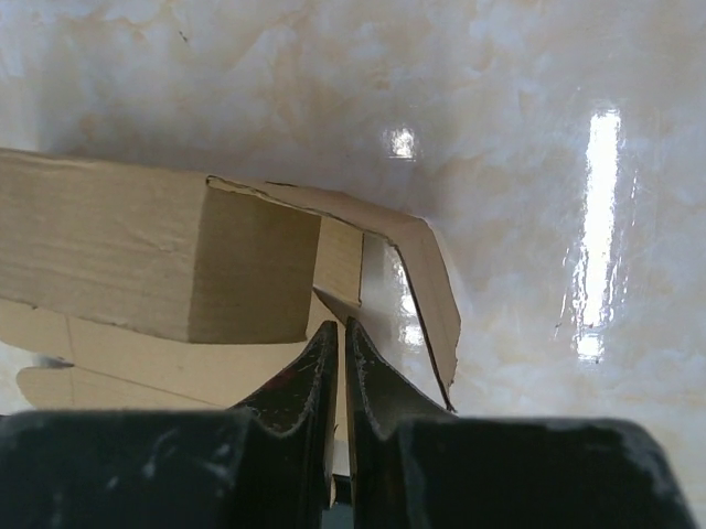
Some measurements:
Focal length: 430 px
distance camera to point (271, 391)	3.3 inches
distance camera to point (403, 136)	7.4 inches
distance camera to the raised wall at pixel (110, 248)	5.1 inches
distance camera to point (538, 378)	8.0 inches
